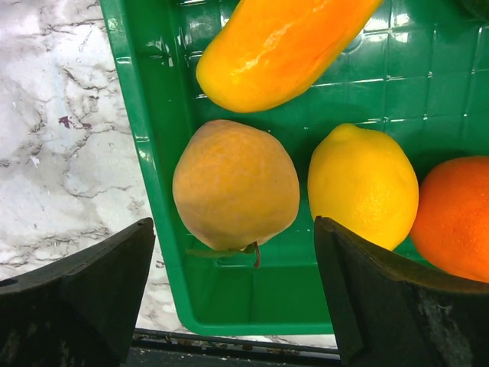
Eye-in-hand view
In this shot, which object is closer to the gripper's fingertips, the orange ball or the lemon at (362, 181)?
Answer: The lemon.
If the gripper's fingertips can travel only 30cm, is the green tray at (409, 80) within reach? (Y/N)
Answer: Y.
